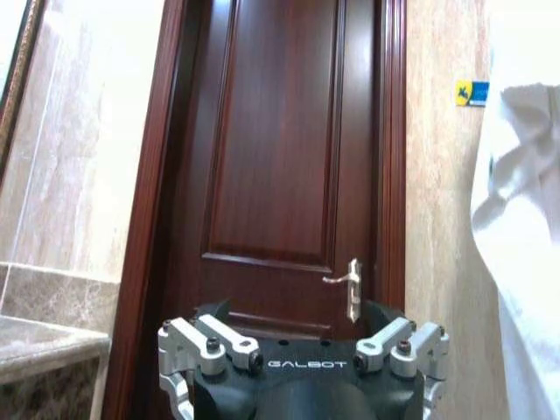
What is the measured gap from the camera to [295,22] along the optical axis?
42.84 inches

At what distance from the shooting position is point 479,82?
906 mm

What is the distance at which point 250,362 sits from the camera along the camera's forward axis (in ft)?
0.454

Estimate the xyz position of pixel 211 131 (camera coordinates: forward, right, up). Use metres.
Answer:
(1.043, -0.275, 0.228)

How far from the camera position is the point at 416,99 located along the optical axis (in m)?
0.912

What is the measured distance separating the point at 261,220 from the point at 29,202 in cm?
78.3

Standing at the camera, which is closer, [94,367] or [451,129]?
[94,367]

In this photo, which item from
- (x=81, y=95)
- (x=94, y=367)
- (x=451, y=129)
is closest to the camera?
(x=94, y=367)

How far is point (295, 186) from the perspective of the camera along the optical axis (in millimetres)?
992

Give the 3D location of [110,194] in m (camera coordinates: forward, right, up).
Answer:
(0.931, -0.578, 0.049)

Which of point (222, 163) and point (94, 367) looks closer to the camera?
point (94, 367)

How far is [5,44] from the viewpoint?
38.82 inches

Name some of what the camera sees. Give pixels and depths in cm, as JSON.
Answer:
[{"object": "dark wooden door", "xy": [289, 166], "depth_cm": 100.5}]

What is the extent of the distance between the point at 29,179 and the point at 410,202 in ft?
4.136

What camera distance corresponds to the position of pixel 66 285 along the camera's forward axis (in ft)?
2.870

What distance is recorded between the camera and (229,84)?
1.068 meters

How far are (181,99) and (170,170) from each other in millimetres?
203

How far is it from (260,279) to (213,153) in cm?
38.1
